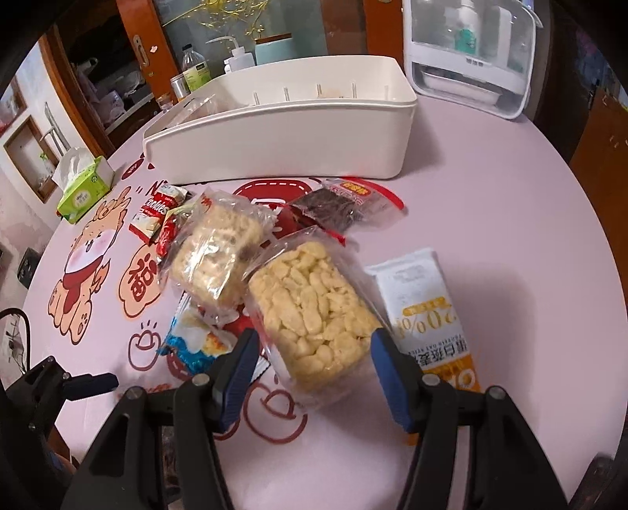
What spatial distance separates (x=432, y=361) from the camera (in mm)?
116

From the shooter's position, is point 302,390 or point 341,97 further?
point 341,97

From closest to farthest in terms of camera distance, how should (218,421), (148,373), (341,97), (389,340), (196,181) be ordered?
(218,421)
(389,340)
(148,373)
(196,181)
(341,97)

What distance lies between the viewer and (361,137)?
17.6 cm

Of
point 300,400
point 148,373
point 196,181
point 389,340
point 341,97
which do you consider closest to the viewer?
point 389,340

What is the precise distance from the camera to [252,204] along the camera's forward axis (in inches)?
6.43

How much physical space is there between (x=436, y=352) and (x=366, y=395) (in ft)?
0.16

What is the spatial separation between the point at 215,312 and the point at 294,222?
100 mm

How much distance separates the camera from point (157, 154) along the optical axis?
21.2 centimetres

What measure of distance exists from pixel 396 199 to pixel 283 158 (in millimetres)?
112

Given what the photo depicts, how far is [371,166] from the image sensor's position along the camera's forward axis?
0.20 meters

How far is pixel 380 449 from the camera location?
0.11 metres

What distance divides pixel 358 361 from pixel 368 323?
0.02m

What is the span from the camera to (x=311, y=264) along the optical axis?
14.7cm

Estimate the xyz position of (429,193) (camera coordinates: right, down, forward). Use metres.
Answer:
(0.110, -0.074, 0.203)

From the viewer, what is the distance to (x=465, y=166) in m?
0.22

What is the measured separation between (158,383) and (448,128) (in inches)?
17.90

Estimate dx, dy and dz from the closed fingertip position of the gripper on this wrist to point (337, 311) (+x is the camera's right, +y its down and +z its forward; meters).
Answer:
(0.011, -0.014, 0.001)

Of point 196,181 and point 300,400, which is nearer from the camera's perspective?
point 300,400

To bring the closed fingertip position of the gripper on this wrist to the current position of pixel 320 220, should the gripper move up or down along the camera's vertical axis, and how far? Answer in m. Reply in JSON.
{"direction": "up", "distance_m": 0.072}

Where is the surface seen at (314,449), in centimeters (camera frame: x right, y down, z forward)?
(0.0, 10.9, 11.6)

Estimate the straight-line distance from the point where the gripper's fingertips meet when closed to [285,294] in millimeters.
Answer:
30

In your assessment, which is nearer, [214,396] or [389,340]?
[214,396]

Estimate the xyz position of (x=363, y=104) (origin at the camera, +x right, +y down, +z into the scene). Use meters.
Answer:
(0.036, -0.124, 0.145)

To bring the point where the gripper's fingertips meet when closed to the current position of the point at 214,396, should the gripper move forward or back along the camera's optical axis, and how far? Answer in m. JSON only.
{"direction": "back", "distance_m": 0.060}

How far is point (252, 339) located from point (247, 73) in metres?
0.44

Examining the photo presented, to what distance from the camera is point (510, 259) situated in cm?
15.7
